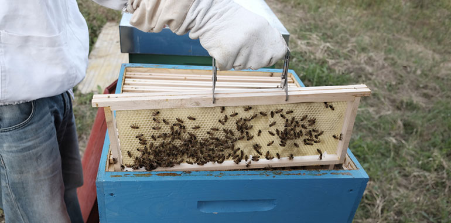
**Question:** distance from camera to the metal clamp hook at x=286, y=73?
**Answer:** 73.9 centimeters

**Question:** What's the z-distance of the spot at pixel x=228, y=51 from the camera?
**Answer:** 72.4 centimeters

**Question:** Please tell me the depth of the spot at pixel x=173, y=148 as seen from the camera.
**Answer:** 79.6 centimeters

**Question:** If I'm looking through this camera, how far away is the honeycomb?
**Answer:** 83.1 centimeters

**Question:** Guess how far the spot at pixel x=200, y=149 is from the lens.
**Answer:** 81.5 centimeters

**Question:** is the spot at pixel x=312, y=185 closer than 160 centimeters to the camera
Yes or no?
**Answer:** Yes

